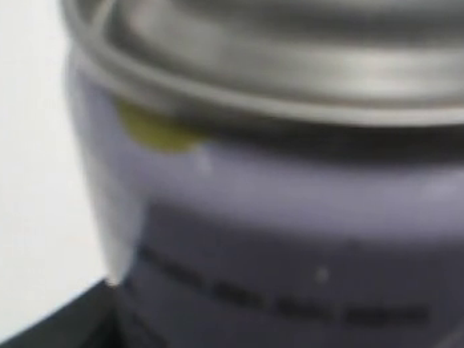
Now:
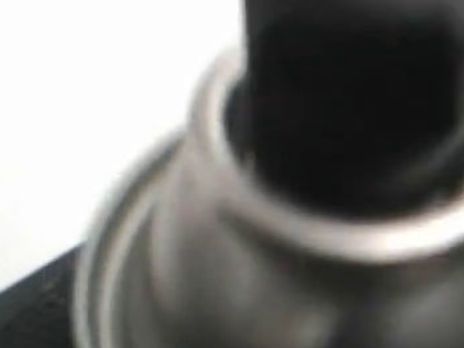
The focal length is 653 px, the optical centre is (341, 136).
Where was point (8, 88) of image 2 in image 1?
[17, 77]
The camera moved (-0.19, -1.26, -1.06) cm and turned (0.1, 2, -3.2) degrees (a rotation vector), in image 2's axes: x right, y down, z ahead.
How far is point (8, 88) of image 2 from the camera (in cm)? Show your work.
In image 1: (17, 77)
Lens distortion: small
Without the rotation = (17, 77) rotated by (-0.1, -2, 3.2) degrees = (-8, 58)
Disparity in y = 58 - 88 = -30 px
Pixels from centre = 58 - 136 = -78 px
Depth = (focal length × move down - pixels from centre × move ahead) / disparity = (653 × (-1.26) - (-78) × (-1.06)) / (-30) = (-822.78 - 82.68) / (-30) = -905.46 / (-30) = 30.2 cm
